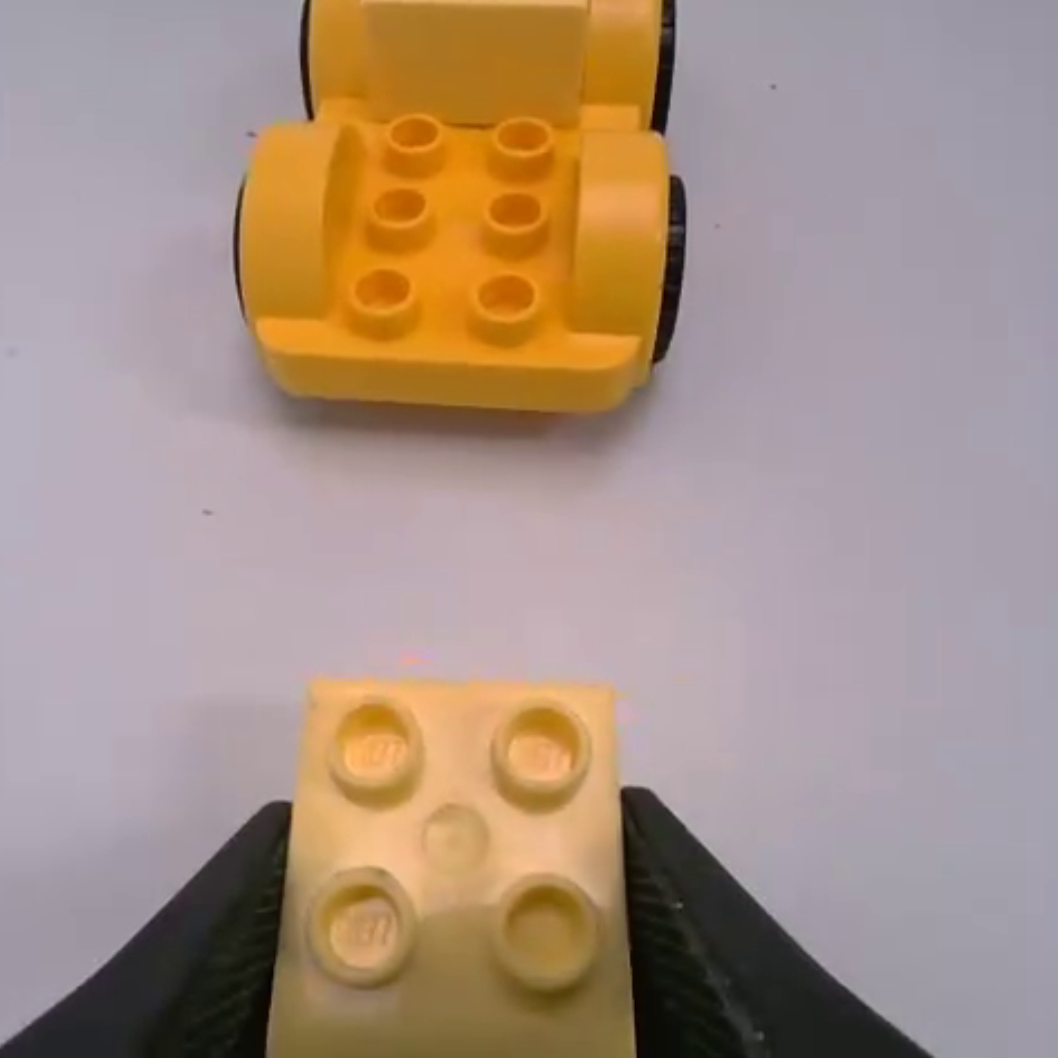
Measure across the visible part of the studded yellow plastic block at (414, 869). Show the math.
Actual size ≈ 3.1 cm
Endpoints: (288, 869), (622, 869)
Size in the image = 622 - 288 = 334 px
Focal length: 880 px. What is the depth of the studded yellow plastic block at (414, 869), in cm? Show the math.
Distance = focal length · actual size / size in the image = 880 · 3.1 / 334 = 8.2 cm
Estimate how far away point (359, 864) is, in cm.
8.0
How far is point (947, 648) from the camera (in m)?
0.112
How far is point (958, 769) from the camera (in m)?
0.105
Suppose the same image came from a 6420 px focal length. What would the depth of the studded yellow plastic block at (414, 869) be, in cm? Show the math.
Distance = focal length · actual size / size in the image = 6420 · 3.1 / 334 = 59.6 cm
